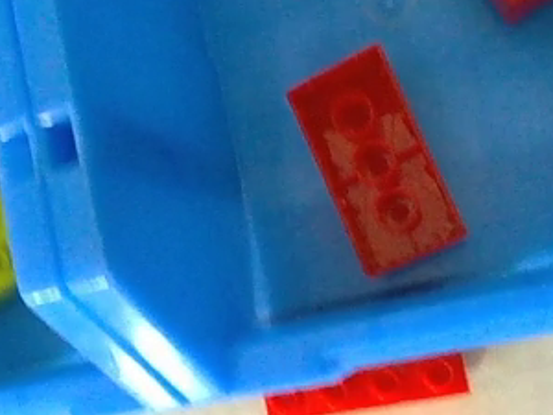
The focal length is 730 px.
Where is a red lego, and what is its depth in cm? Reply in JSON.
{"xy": [376, 163], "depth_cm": 22.1}
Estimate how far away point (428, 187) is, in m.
0.216
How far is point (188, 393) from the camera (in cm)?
20.0
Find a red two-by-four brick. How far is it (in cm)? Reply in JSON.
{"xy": [426, 379], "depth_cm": 21.6}
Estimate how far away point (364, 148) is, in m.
0.221
